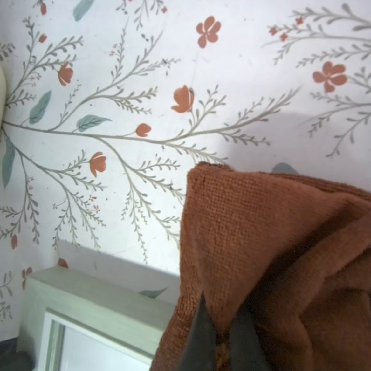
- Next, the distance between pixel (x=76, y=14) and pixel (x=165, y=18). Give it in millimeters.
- Approximately 83 mm.
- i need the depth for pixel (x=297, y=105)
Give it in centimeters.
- Estimated at 10.1 cm.
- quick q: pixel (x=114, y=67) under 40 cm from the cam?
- yes
